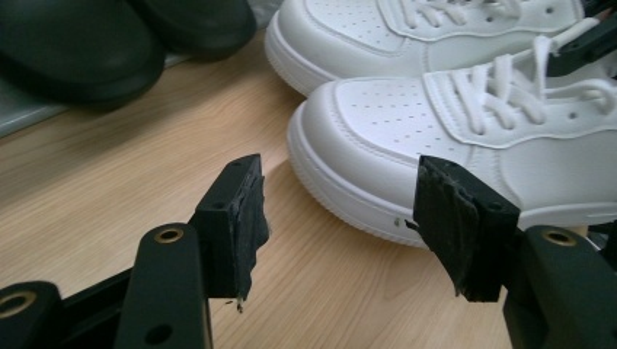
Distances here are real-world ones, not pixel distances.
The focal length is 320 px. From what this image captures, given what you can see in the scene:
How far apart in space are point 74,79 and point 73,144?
0.041 metres

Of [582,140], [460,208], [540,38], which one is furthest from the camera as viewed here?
[540,38]

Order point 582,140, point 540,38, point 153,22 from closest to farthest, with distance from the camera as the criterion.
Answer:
1. point 582,140
2. point 540,38
3. point 153,22

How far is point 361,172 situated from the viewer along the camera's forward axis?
0.164 m

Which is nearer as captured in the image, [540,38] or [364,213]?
[364,213]

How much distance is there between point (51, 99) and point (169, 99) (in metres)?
0.070

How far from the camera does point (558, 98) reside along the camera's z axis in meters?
0.175

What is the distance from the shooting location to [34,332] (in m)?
0.048

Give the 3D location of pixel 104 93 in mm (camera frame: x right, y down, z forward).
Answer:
(-120, -48, 185)

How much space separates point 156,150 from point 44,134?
0.063m

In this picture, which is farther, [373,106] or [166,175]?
[166,175]

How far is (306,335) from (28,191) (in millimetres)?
175

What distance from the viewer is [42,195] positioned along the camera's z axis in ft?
0.571

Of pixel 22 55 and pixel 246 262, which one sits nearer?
pixel 246 262

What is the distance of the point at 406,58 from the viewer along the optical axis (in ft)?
0.714

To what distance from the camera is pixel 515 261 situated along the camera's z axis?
6.9 cm

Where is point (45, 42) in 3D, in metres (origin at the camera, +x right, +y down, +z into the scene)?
(-0.151, -0.076, 0.180)

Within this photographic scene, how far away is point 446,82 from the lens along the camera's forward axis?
0.603ft

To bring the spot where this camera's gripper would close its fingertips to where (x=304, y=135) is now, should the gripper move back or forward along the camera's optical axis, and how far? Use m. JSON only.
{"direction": "forward", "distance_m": 0.068}

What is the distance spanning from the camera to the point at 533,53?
0.192 meters

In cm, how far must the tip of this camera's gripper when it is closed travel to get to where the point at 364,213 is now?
6.4

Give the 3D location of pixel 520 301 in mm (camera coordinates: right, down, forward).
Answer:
(46, 27, 67)

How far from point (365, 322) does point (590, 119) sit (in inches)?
6.64

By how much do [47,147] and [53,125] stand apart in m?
0.017

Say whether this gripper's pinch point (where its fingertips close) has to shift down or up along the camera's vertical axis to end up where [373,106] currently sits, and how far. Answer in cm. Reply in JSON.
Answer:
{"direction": "up", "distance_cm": 4.0}

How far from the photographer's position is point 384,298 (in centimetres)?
20.8

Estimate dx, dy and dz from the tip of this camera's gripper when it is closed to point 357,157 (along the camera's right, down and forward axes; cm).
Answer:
(1.5, -1.1, 5.2)
